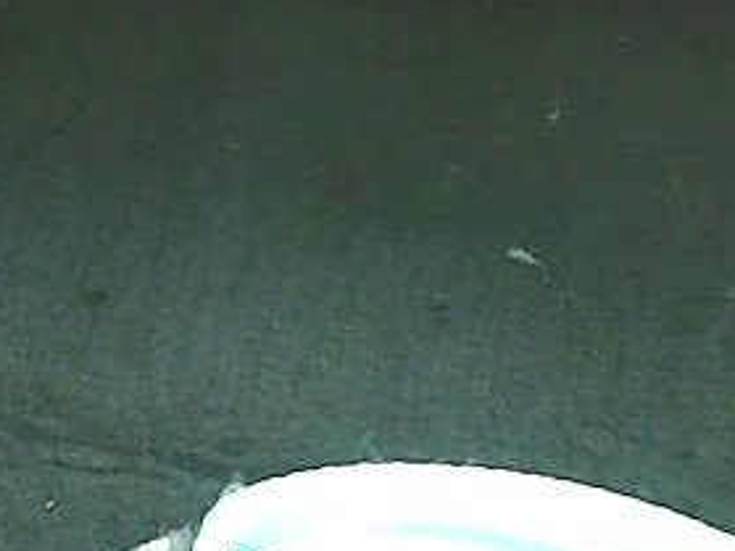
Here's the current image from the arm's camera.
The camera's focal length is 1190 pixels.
Tell me the distance from the viewpoint to pixel (420,383). No need to be exact. -> 33 centimeters
Depth check: is pixel (183,325) in front of pixel (707,399) from the camera's point of view? -> No
Quick one: depth of pixel (122,502)? No need to be exact. -> 33 centimeters
does pixel (190,220) sit further than 16 centimeters away from the lens -> Yes
